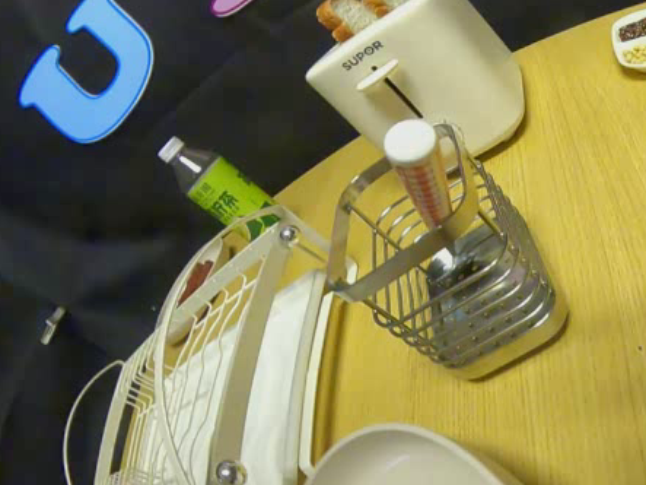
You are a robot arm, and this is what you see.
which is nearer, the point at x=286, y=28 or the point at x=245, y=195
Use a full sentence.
In this photo, of the point at x=286, y=28 and the point at x=245, y=195, the one closer to the camera is the point at x=245, y=195.
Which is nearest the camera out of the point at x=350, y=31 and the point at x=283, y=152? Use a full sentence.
Looking at the point at x=350, y=31 and the point at x=283, y=152, what sits nearer the lens is the point at x=350, y=31.
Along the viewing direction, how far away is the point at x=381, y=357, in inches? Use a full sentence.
From where the picture was taken, the point at x=381, y=357 is about 12.2 inches away.
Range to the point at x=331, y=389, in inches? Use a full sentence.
The point at x=331, y=389 appears at a camera distance of 12.9 inches.
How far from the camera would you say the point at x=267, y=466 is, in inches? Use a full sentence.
The point at x=267, y=466 lies at roughly 13.0 inches from the camera.
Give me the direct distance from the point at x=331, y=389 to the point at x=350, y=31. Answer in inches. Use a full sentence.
The segment joining the point at x=331, y=389 and the point at x=350, y=31 has a length of 13.2 inches.
